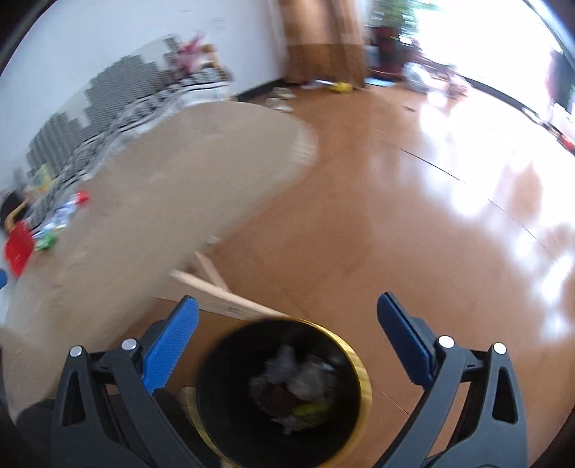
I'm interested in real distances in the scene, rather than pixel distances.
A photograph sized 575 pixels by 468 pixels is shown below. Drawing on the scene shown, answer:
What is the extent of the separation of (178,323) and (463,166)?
106.1cm

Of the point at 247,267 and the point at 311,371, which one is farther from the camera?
the point at 247,267

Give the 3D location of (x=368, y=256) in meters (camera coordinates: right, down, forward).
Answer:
(0.216, 0.055, 0.569)

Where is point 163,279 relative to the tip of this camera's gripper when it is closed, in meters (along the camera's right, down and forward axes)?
(-0.089, -0.006, 0.005)

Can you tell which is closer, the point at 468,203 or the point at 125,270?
the point at 125,270

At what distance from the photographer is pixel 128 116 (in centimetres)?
75.4

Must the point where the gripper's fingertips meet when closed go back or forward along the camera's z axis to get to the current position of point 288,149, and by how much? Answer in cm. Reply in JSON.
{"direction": "forward", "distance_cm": 6.4}

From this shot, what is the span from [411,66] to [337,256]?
1940 millimetres

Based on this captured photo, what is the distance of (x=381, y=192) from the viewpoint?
0.70 m

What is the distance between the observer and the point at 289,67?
161.0 cm

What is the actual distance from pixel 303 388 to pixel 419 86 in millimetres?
2128

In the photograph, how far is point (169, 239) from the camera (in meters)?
0.15

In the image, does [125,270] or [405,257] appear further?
[405,257]

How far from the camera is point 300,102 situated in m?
1.44

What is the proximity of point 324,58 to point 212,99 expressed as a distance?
3.935ft

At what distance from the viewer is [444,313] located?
416 millimetres

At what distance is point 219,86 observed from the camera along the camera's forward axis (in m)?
0.91

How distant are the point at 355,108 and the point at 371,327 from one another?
1287mm

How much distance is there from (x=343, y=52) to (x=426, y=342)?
1903 millimetres

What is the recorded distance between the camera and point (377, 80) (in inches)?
58.98

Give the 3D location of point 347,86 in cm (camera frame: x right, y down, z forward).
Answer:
(45.5, -115.1, 138.7)

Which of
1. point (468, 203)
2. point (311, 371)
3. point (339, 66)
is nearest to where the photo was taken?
point (311, 371)

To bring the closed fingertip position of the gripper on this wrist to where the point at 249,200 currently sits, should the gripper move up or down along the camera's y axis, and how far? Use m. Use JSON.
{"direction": "up", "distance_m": 0.063}

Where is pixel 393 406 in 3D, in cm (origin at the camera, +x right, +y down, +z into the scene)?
(22.0, 35.7, 32.1)

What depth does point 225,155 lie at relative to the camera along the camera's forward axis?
0.705ft

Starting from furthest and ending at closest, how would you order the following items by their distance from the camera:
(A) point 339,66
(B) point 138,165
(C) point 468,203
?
(A) point 339,66, (C) point 468,203, (B) point 138,165

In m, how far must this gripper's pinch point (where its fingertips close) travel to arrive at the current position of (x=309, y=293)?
0.43
